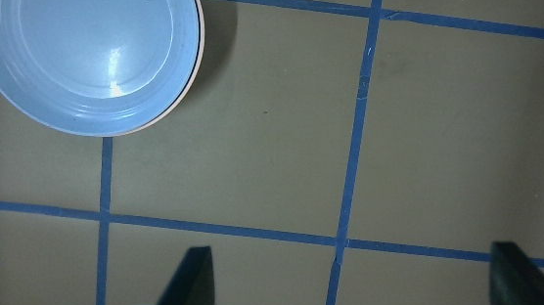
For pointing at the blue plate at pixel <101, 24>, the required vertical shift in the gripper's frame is up.
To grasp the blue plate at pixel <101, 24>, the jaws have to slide left.
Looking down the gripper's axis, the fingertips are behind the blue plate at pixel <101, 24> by 0.278 m.
